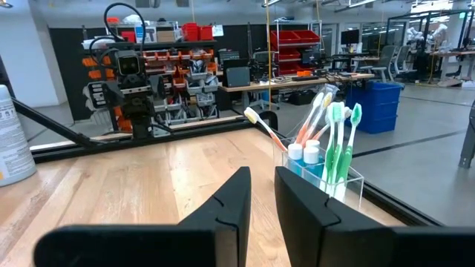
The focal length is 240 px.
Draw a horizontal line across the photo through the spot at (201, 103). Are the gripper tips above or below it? below
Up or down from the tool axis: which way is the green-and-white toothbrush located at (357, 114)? down
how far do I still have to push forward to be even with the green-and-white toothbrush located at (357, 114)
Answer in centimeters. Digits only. 25.8
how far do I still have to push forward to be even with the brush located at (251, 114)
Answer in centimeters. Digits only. 34.7
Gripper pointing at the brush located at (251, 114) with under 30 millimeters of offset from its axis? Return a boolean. false
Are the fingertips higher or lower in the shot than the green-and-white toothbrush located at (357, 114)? lower
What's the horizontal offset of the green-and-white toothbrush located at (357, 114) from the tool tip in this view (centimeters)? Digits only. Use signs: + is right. 17.3
